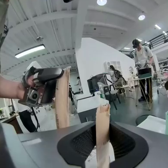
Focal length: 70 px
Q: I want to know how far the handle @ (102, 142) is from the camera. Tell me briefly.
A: The distance between the lens and the handle @ (102, 142) is 7cm.
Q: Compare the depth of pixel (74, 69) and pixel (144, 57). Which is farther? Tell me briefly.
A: Given pixel (74, 69) and pixel (144, 57), the farther one from the lens is pixel (74, 69).
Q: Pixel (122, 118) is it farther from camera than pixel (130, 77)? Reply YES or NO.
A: NO.
